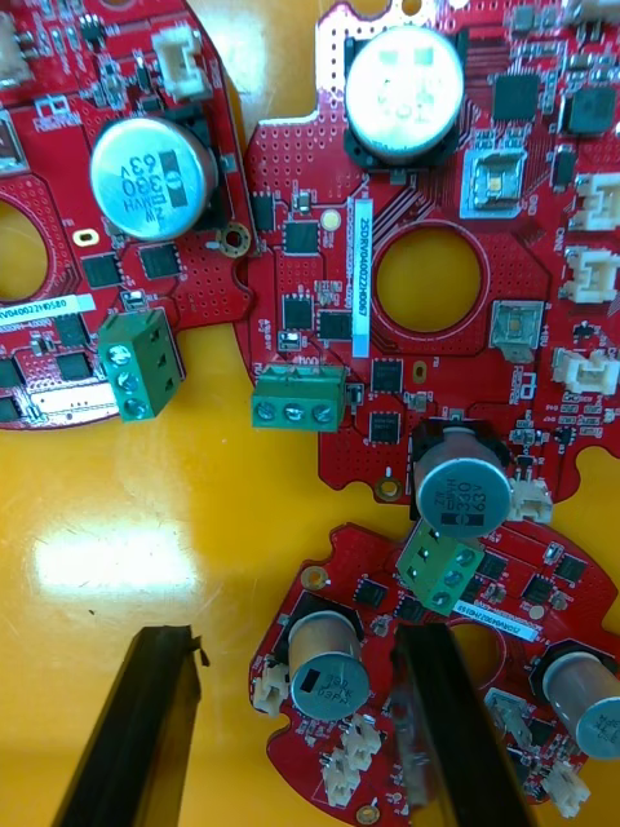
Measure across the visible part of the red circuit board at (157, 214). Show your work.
Physical size ≈ 3.8 cm
Edges: (26, 214), (251, 214)
Size in the image = 251 − 26 = 225 px
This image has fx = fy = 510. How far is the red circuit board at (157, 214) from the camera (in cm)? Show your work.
Distance = focal length × physical size ÷ size in the image = 510 × 3.8 ÷ 225 = 8.6 cm
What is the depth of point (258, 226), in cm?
9.1
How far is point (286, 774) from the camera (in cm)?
12.4
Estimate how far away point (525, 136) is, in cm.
8.0
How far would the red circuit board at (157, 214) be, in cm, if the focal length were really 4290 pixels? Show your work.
Distance = focal length × physical size ÷ size in the image = 4290 × 3.8 ÷ 225 = 72.5 cm
